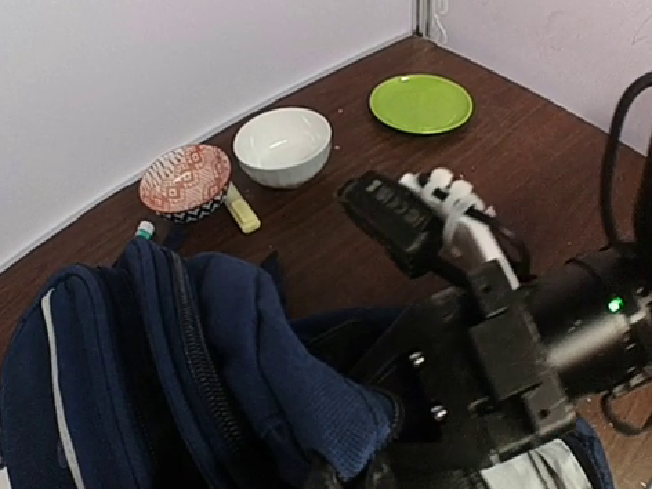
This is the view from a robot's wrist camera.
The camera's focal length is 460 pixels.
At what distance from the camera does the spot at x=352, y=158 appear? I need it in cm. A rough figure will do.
61 cm or so.
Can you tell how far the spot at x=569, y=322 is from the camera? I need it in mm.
Maybe 153 mm.
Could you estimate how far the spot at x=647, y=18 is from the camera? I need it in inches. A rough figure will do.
Maybe 20 in.
